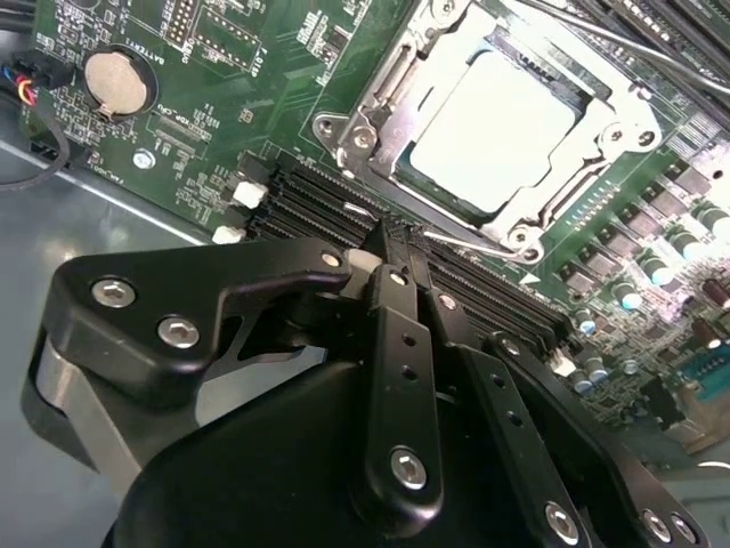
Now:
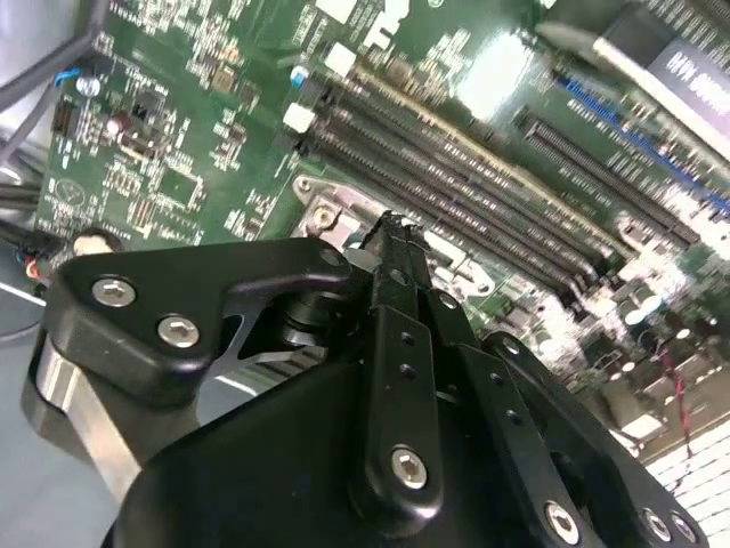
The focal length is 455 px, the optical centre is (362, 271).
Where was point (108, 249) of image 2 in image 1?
[134, 72]
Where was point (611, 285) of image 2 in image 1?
out of view
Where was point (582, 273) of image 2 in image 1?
out of view
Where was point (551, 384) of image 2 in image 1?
on the gripper
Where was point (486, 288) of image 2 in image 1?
[645, 140]
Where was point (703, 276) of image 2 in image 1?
out of view
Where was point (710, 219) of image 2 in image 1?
out of view
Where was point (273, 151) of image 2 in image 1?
out of view
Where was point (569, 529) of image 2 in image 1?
on the gripper
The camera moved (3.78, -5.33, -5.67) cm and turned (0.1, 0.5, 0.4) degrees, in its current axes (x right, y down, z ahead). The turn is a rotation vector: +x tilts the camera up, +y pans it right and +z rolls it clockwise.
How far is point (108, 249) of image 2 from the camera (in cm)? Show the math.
Match in image 1: (134, 72)
Lens distortion: small
Corrected for the turn = (134, 72) rotated by (-0.1, -0.5, -0.4) degrees = (128, 74)
Parallax in y = 74 - 249 = -175 px
Pixels from centre = 74 - 271 = -197 px
Depth = (focal length * move down - pixels from centre * move ahead) / parallax = (455 * (-5.33) - (-197) * (-5.67)) / (-175) = (-2425.15 - 1116.99) / (-175) = -3542.14 / (-175) = 20.2 cm
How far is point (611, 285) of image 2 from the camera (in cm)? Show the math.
Match in image 1: out of view, so can't triangulate
Depth ≈ 18.8 cm
